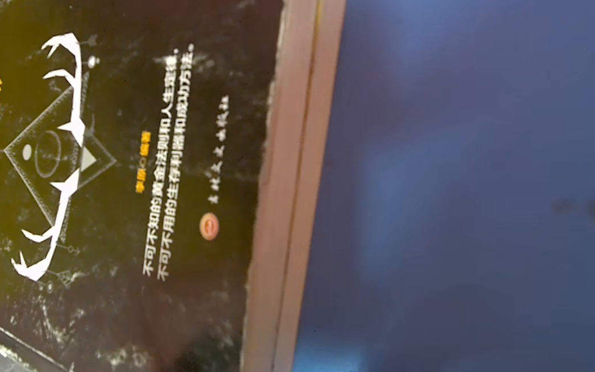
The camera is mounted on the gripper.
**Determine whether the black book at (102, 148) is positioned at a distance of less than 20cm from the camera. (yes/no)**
yes

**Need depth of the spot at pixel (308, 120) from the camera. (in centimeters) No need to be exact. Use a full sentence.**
The distance from the camera to the spot at pixel (308, 120) is 11cm.

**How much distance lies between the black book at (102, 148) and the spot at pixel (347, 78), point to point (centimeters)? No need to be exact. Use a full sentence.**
The direct distance between the black book at (102, 148) and the spot at pixel (347, 78) works out to 8cm.

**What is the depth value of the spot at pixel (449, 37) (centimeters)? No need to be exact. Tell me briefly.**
The spot at pixel (449, 37) sits 12cm from the camera.

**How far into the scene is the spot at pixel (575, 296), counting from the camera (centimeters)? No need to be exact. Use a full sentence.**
The spot at pixel (575, 296) has a depth from the camera of 10cm.

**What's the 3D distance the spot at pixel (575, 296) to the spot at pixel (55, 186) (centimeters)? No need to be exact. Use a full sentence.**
Going straight from the spot at pixel (575, 296) to the spot at pixel (55, 186) covers 14cm.

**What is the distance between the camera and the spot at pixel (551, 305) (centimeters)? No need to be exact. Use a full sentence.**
From the viewpoint of this photo, the spot at pixel (551, 305) is 10cm away.

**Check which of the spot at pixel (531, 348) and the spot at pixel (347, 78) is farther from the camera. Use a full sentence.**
Given the spot at pixel (531, 348) and the spot at pixel (347, 78), the farther one from the lens is the spot at pixel (347, 78).

